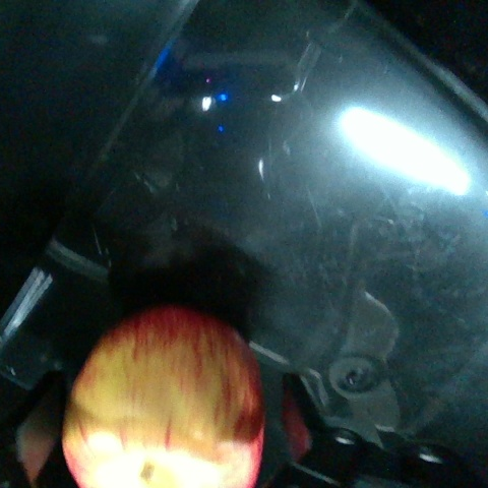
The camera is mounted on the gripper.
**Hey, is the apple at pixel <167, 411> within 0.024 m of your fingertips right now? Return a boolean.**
False

